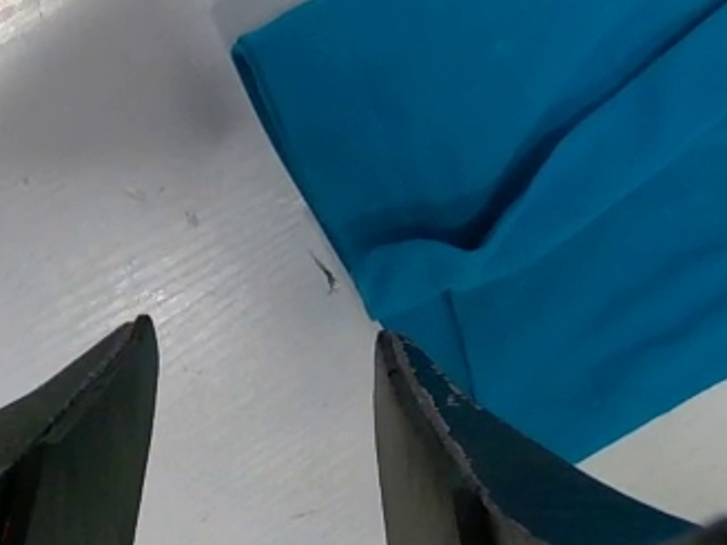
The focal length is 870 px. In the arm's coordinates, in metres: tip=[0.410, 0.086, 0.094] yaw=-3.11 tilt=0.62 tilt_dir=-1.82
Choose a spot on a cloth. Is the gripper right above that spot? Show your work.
Cloth: at (672, 107)
Where the gripper would land: (217, 222)
Offset right in the image ≈ 0.118 m
Offset up in the image ≈ 0.030 m
Image right, in the arm's axes = (cos(yaw), sin(yaw)) = (cos(-3.11), sin(-3.11)) = (-1.000, -0.032)
Image up, in the arm's axes = (-sin(yaw), cos(yaw)) = (0.032, -1.000)
Move = offset right × image right + offset up × image up = 0.118 × (-1.000, -0.032) + 0.030 × (0.032, -1.000) = (-0.117, -0.034) m
Target = tip + move = (0.410, 0.086) + (-0.117, -0.034) = (0.293, 0.052) m
Length of the move = √((-0.117)² + (-0.034)²) = 0.122 m
Lined up (within 0.02 m)? 0.122 ≥ 0.02, so no
